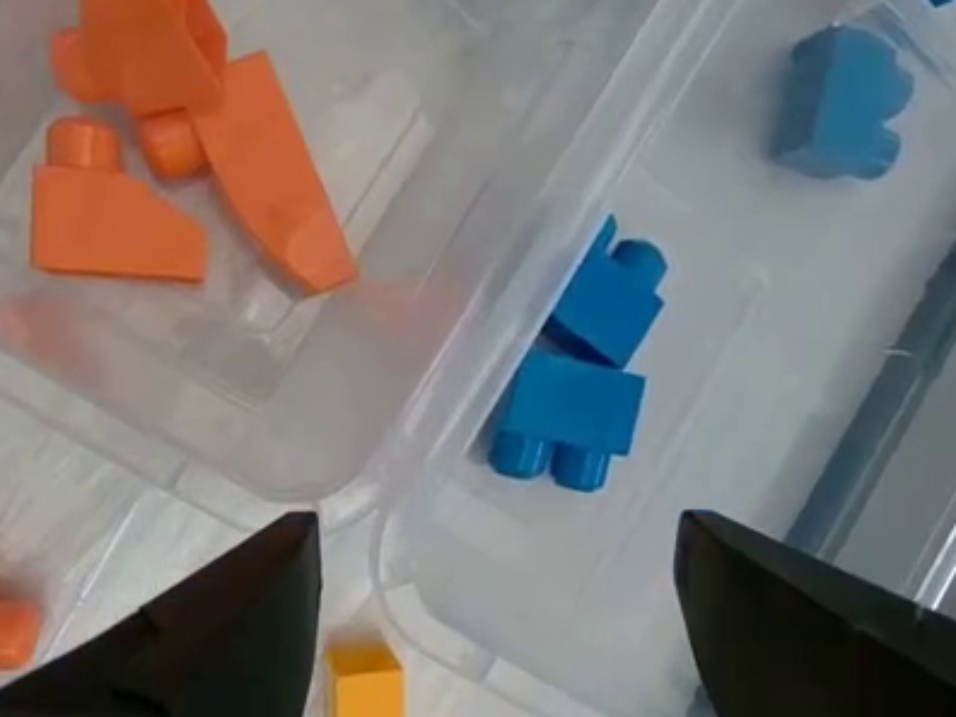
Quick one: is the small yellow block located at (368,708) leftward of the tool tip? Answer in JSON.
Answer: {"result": true}
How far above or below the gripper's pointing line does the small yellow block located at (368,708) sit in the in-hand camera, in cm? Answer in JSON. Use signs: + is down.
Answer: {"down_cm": 18.5}
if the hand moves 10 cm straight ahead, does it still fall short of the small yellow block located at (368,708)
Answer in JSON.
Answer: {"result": true}
